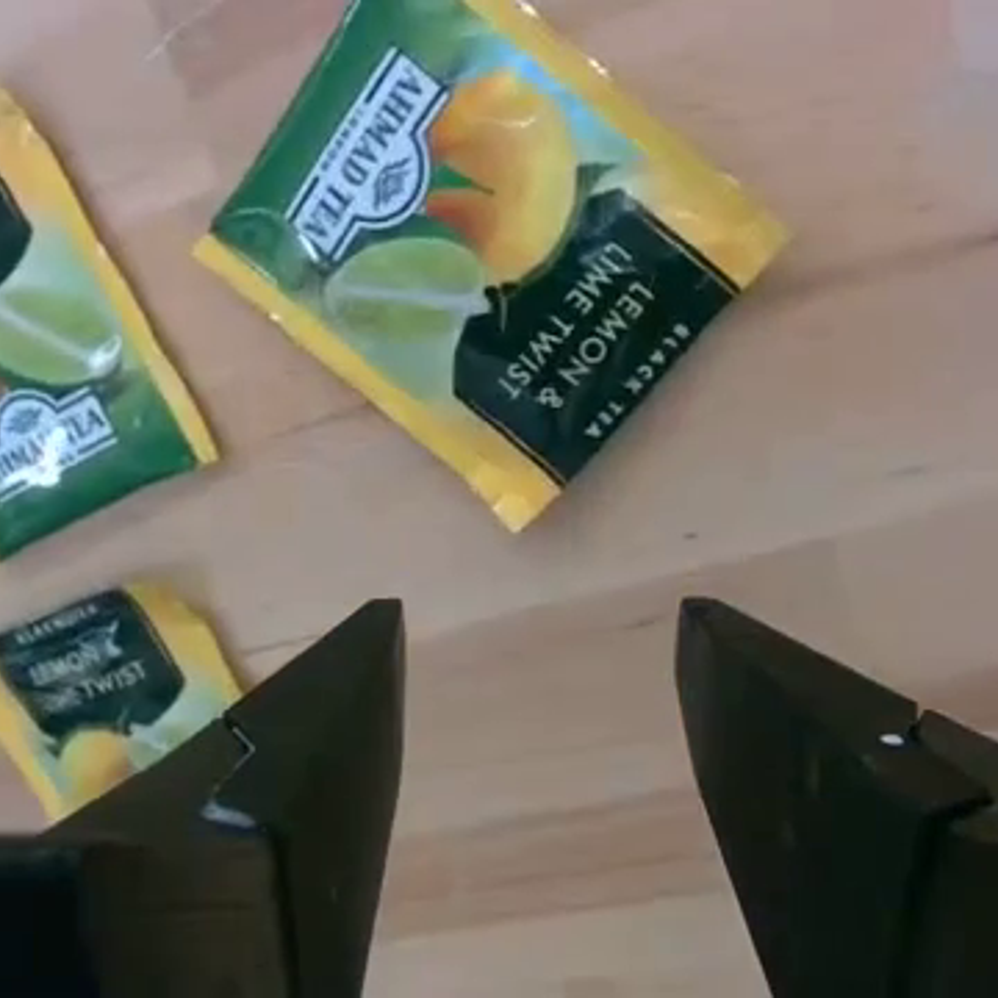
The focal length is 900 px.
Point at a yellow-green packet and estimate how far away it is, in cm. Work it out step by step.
Position in the image: (492, 250)
Opposite edges: (306, 79), (656, 383)
Apparent span = sqrt((656 - 306)^2 + (383 - 79)^2) = 464 px
Actual span ≈ 7.4 cm
Distance = focal length * actual span / apparent span = 900 * 7.4 / 464 = 14.4 cm
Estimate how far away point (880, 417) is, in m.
0.143
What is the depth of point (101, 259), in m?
0.162
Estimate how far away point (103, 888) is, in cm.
3.4
